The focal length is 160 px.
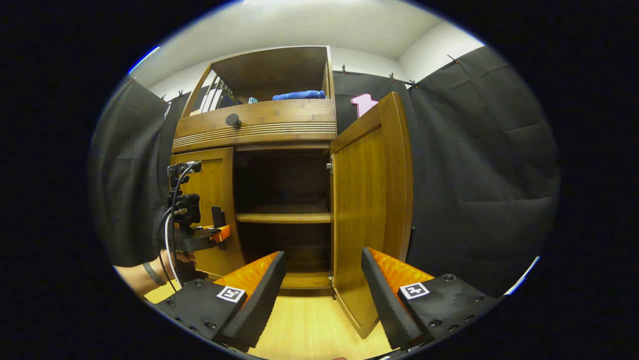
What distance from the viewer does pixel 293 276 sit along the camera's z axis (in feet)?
1.748

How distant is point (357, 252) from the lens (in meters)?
0.271

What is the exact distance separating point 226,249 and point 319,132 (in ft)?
1.544

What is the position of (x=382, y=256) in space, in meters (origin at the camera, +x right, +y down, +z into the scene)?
(0.054, 0.071, 0.117)

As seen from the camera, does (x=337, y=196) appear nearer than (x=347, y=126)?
Yes

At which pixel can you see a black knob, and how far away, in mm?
[232, 120], 364 mm

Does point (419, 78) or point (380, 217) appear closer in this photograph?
point (380, 217)

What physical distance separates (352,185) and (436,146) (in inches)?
35.91

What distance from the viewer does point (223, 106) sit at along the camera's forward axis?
510 mm

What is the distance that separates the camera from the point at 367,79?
88.8 centimetres

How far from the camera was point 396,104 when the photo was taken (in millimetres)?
138

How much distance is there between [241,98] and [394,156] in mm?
976

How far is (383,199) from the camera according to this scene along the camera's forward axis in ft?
0.614

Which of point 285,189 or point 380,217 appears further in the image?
point 285,189

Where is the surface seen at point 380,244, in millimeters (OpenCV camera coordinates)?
(80, 92, 189)

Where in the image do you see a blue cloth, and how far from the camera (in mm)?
[298,94], 450 mm

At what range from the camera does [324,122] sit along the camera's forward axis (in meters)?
0.426

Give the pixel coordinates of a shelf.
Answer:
(284,217)

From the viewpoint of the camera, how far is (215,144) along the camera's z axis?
39.7 cm

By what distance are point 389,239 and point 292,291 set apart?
23.20 inches
